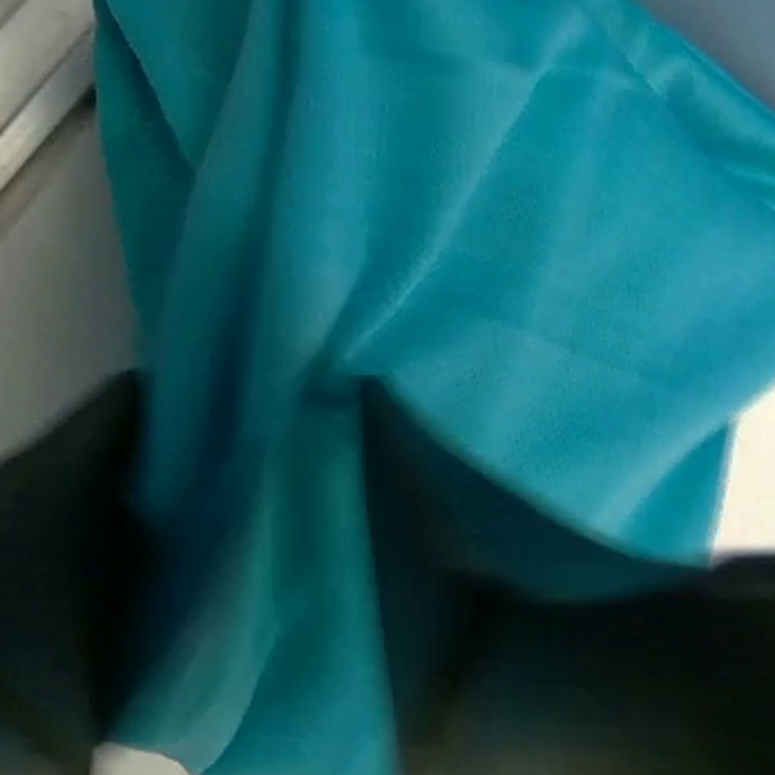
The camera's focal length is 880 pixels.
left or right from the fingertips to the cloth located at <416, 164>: right
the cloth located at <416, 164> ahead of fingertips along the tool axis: 4 cm
